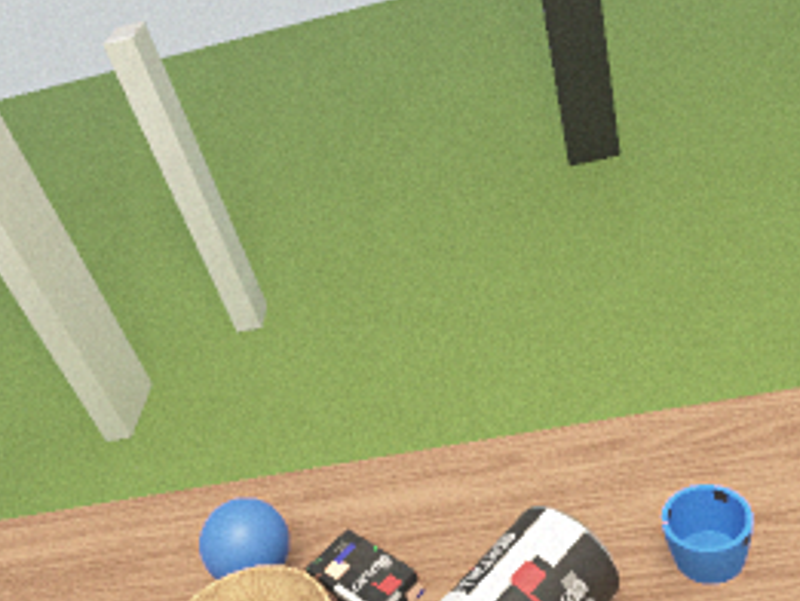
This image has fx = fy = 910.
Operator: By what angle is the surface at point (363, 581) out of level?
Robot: 1°.
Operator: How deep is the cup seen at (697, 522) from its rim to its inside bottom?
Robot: 3.2cm.
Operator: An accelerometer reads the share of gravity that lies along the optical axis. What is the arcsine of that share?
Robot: 33°.
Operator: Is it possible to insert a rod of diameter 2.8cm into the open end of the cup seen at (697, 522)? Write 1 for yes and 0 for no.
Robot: 1
